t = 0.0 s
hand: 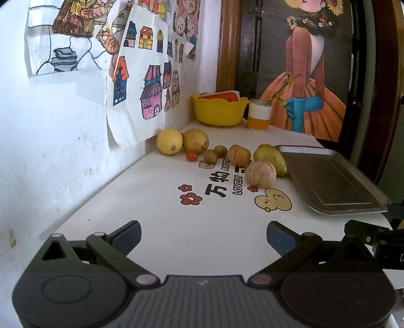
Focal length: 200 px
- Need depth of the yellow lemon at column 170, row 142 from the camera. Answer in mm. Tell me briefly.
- About 395 mm from the camera.
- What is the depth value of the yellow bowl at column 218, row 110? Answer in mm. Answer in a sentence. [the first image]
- It's about 614 mm away.
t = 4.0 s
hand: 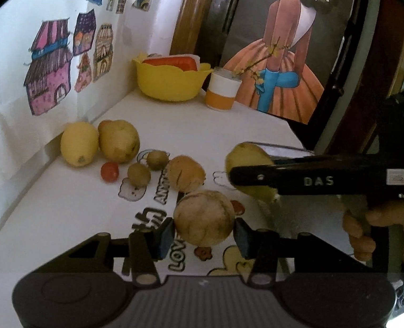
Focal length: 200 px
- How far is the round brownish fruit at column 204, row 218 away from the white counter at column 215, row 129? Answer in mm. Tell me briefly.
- Straight line: 302 mm.
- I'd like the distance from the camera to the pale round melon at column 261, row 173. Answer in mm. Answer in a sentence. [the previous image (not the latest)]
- That's 307 mm.
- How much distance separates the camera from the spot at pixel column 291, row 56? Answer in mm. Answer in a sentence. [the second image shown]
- It's roughly 765 mm from the lens.
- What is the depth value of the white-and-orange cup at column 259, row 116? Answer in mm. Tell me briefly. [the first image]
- Close to 645 mm.
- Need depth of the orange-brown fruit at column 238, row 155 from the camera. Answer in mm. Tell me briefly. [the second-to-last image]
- Somewhere near 371 mm.
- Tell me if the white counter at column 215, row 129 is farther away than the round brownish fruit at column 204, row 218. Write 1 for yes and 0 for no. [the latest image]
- 1
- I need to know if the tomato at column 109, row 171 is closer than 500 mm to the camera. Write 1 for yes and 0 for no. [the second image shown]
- 1
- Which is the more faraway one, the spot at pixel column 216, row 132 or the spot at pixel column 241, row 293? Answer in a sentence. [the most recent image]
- That's the spot at pixel column 216, row 132.
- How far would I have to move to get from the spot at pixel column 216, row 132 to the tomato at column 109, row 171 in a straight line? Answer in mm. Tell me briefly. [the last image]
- Somewhere around 245 mm.
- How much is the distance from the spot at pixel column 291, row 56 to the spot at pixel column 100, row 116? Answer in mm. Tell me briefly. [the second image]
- Around 860 mm, point to point.
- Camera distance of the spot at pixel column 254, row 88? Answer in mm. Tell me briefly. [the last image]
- Close to 863 mm.
